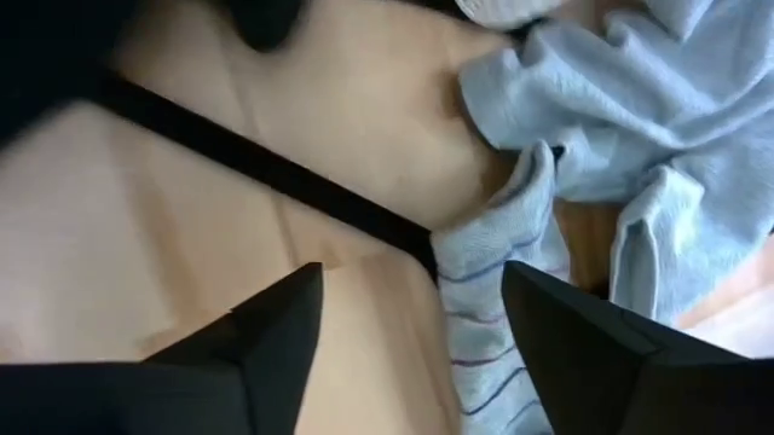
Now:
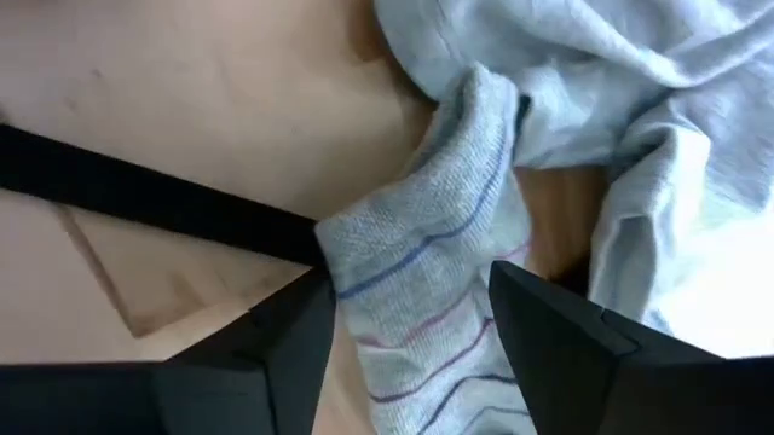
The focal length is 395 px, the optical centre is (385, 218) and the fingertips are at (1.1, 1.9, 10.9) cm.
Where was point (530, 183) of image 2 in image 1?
[564, 211]
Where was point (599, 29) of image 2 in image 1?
[610, 105]
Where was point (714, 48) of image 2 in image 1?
[701, 123]
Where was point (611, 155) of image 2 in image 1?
[627, 195]
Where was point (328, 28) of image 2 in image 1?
[429, 96]
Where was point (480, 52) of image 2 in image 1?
[528, 117]
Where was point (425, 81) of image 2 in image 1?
[490, 135]
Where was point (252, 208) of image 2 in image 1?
[382, 212]
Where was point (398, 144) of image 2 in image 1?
[472, 173]
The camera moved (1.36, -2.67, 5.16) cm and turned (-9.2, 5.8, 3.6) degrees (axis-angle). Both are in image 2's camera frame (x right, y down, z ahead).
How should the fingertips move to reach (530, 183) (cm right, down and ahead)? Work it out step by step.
Same point in image 1: (564, 211)
Lens distortion: small
With the camera's turn undone = (564, 211) rotated by (9.2, -5.8, -3.6) degrees = (518, 139)
Disparity in y = 139 - 183 = -44 px
Pixels from centre = 139 - 218 = -79 px
Depth = (focal length × move down - pixels from centre × move ahead) / disparity = (395 × (-2.67) - (-79) × 5.16) / (-44) = (-1054.65 - (-407.64)) / (-44) = -647.01 / (-44) = 14.7 cm
Right of the camera = (x - centre x) × depth / focal length = (530 - 385) × 14.7 / 395 = 5.4 cm
Down from the camera = (y - centre y) × depth / focal length = (183 - 218) × 14.7 / 395 = -1.3 cm
From the fingertips = (right, down, depth) - fingertips = (5.4, -1.3, 14.7) - (1.1, 1.9, 10.9) = (4.3, -3.2, 3.8) cm
Between the fingers? no
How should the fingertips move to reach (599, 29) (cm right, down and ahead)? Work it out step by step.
Same point in image 1: (610, 105)
Lens distortion: small
With the camera's turn undone = (610, 105) rotated by (9.2, -5.8, -3.6) degrees = (562, 27)
Disparity in x = 562 - 599 = -37 px
Pixels from centre = 562 - 385 = 177 px
Depth = (focal length × move right - pixels from centre × move ahead) / disparity = (395 × 1.36 - 177 × 5.16) / (-37) = (537.2 - 913.32) / (-37) = -376.12 / (-37) = 10.2 cm
Right of the camera = (x - centre x) × depth / focal length = (599 - 385) × 10.2 / 395 = 5.5 cm
Down from the camera = (y - centre y) × depth / focal length = (29 - 218) × 10.2 / 395 = -4.9 cm
From the fingertips = (right, down, depth) - fingertips = (5.5, -4.9, 10.2) - (1.1, 1.9, 10.9) = (4.4, -6.8, -0.7) cm
Between the fingers? no
